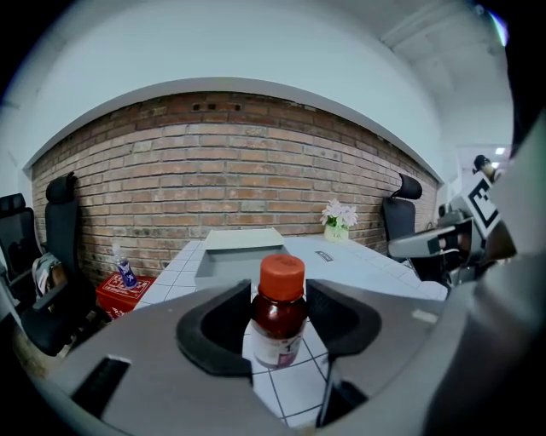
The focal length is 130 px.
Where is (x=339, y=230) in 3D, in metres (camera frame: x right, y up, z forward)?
(0.311, -0.062, 0.576)

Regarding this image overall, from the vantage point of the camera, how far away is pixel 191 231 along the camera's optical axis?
0.538m

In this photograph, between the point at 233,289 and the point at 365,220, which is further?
the point at 365,220

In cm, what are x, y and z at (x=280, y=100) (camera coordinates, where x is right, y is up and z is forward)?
(3.1, 58.5, 51.2)

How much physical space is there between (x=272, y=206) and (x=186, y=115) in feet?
1.972

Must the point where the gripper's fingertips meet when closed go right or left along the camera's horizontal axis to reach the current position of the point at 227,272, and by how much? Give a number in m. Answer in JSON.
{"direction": "left", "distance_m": 0.143}

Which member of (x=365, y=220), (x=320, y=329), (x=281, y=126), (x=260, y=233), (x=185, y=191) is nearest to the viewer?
(x=320, y=329)

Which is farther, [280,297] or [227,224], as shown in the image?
[227,224]

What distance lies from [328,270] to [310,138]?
617 mm

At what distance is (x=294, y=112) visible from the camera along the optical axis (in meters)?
0.542

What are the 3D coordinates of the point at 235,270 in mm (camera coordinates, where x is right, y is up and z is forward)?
(-113, -157, 358)

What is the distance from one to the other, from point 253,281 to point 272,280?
21.5 centimetres

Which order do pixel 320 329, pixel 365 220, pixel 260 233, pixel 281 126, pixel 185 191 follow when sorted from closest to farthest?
pixel 320 329 → pixel 260 233 → pixel 185 191 → pixel 281 126 → pixel 365 220

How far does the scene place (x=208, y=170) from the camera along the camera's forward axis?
510 millimetres

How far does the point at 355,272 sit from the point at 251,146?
2.101ft

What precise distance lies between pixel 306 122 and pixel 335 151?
22.6cm

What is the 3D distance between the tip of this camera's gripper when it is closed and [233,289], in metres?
0.048

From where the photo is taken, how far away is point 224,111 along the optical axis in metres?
0.469

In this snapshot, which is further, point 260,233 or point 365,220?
point 365,220

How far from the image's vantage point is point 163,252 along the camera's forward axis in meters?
0.517

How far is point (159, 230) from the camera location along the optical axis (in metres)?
0.497

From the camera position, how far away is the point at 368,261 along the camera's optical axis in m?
0.401

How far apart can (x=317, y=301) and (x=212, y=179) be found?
582mm

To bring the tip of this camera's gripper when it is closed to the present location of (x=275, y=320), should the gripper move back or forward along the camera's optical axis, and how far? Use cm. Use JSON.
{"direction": "back", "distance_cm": 3.7}

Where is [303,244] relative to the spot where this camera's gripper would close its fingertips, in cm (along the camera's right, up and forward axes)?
(12.3, -7.0, 45.5)

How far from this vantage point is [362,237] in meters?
0.814

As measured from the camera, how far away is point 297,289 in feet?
0.250
